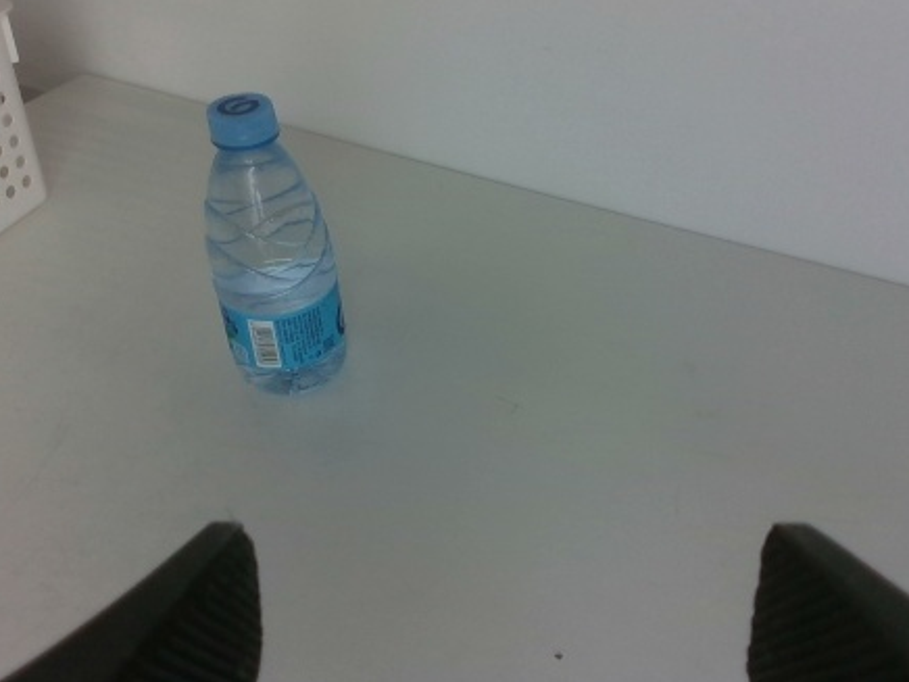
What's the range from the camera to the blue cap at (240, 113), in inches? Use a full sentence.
The distance between the lens and the blue cap at (240, 113) is 17.5 inches.
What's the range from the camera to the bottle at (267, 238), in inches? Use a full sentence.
The distance between the lens and the bottle at (267, 238) is 18.6 inches.
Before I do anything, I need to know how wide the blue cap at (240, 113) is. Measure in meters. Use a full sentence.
The breadth of the blue cap at (240, 113) is about 0.031 meters.
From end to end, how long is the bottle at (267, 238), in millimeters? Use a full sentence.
End to end, the bottle at (267, 238) spans about 166 millimeters.
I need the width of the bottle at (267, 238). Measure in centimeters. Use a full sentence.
From the image, the width of the bottle at (267, 238) is estimated at 6.2 centimeters.
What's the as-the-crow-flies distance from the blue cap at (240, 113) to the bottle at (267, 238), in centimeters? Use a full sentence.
Going straight from the blue cap at (240, 113) to the bottle at (267, 238) covers 6.3 centimeters.
